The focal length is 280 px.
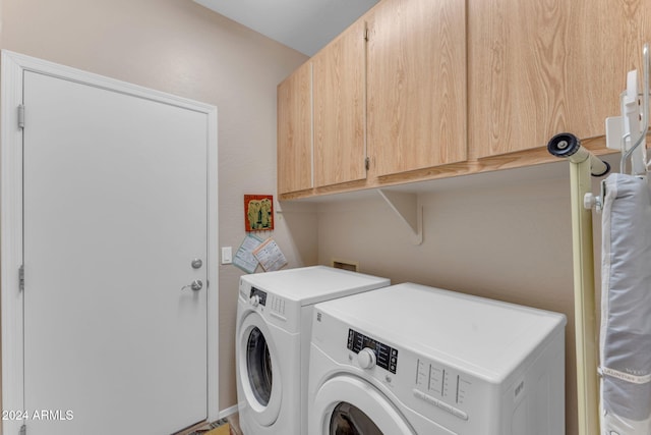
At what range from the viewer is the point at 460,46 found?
103cm

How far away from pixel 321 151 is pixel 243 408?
1561 millimetres

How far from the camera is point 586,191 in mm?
587

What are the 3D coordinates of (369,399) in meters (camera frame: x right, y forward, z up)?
(0.13, 0.79, -0.52)

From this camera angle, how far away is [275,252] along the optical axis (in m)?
2.12

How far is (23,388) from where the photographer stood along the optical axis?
4.17 ft

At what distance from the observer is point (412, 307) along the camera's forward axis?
1096mm

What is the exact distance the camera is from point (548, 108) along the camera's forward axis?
840 mm

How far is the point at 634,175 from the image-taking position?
1.79ft

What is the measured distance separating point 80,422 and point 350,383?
5.00 feet

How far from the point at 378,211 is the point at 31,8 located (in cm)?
206

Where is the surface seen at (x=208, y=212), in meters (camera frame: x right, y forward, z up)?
(-0.78, 1.82, 0.03)

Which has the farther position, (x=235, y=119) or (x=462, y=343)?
(x=235, y=119)

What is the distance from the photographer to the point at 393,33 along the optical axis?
128cm

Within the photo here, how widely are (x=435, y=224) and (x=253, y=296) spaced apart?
107 cm

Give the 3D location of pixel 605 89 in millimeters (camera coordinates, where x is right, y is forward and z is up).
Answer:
(758, 747, 347)

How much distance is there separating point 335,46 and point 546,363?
1736mm

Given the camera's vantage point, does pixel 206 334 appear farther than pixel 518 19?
Yes

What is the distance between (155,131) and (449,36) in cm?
160

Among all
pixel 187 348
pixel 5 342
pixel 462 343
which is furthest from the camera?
pixel 187 348

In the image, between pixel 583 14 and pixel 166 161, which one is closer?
pixel 583 14

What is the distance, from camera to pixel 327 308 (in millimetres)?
1064

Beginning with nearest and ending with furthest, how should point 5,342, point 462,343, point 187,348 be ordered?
point 462,343, point 5,342, point 187,348
